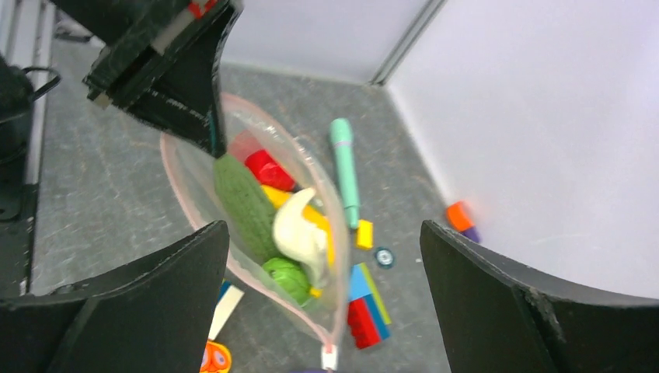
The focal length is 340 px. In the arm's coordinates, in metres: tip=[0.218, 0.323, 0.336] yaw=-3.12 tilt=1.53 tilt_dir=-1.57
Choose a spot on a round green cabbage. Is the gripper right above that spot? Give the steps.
Round green cabbage: at (284, 277)
Going straight down, the gripper lands at: (202, 355)
Gap right in the image: about 0.038 m
Gap up in the image: about 0.043 m
Image right, in the arm's axes = (cos(yaw), sin(yaw)) = (cos(-3.12), sin(-3.12)) = (-1.000, -0.022)
Image up, in the arm's axes = (-sin(yaw), cos(yaw)) = (0.022, -1.000)
Move = gap right * image right + gap up * image up = 0.038 * (-1.000, -0.022) + 0.043 * (0.022, -1.000) = (-0.037, -0.044) m
New position = tip + move = (0.218, 0.323) + (-0.037, -0.044) = (0.181, 0.279) m
Length of the move = sqrt((-0.037)^2 + (-0.044)^2) = 0.057 m
Lined up (within 0.02 m)? 0.057 >= 0.02, so no
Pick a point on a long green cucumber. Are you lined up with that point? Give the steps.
Long green cucumber: at (245, 207)
Going straight down, the gripper lands at: (202, 355)
Gap right in the image: about -0.012 m, after correcting for the viewing angle (in raw pixels, the point is right of the landing spot)
Gap up in the image: about 0.090 m
Image right, in the arm's axes = (cos(yaw), sin(yaw)) = (cos(-3.12), sin(-3.12)) = (-1.000, -0.022)
Image up, in the arm's axes = (-sin(yaw), cos(yaw)) = (0.022, -1.000)
Move = gap right * image right + gap up * image up = -0.012 * (-1.000, -0.022) + 0.090 * (0.022, -1.000) = (0.014, -0.090) m
New position = tip + move = (0.218, 0.323) + (0.014, -0.090) = (0.232, 0.233) m
Length of the move = sqrt(0.014^2 + (-0.090)^2) = 0.091 m
Lined up (within 0.02 m)? 0.091 >= 0.02, so no
